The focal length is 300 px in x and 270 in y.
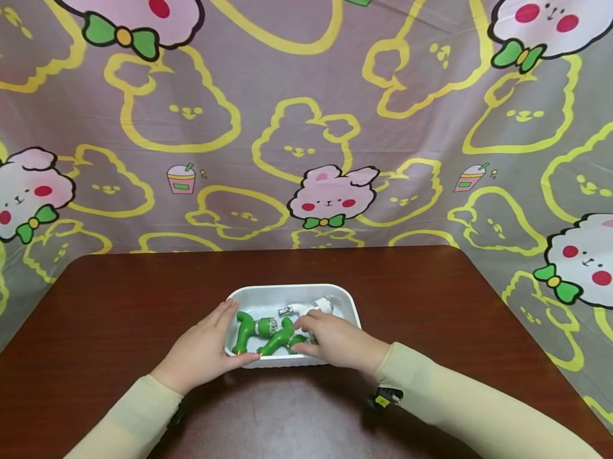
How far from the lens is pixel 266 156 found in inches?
22.36

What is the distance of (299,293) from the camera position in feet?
2.091

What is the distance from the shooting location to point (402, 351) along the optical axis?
0.414 metres

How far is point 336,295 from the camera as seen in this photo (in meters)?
0.622

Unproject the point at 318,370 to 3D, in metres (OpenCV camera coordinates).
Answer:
(0.021, 0.278, 0.532)

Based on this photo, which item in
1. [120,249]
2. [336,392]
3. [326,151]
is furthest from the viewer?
[120,249]

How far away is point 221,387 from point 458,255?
2.219 feet

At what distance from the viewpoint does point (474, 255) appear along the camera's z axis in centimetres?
77.8

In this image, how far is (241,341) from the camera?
1.780ft

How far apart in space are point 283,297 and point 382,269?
275 mm

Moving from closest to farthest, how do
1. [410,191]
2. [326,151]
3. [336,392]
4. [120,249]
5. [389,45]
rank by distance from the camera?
1. [389,45]
2. [336,392]
3. [326,151]
4. [410,191]
5. [120,249]

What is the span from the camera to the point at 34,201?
1.911 feet

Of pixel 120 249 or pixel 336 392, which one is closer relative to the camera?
pixel 336 392

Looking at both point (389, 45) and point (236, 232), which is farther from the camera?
point (236, 232)

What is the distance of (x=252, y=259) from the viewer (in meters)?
0.757

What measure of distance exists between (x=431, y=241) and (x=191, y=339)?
0.670 m

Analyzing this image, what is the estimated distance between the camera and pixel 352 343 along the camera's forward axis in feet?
1.415

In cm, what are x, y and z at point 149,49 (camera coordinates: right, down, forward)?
(-23.2, -29.6, 43.5)

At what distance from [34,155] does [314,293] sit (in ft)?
2.016

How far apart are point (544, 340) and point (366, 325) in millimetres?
327

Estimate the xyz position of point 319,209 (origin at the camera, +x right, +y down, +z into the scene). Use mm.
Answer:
(30, -50, 681)

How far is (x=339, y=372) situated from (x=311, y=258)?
0.318 metres
